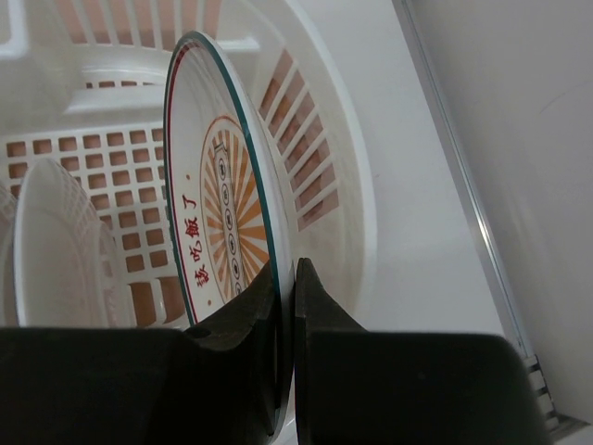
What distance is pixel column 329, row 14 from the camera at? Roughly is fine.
about 20 inches
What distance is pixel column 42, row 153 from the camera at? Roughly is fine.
about 14 inches
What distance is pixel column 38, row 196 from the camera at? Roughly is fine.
about 7 inches
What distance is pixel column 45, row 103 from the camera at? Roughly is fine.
about 13 inches
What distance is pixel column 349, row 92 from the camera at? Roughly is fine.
about 19 inches
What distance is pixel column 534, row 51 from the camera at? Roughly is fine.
about 17 inches
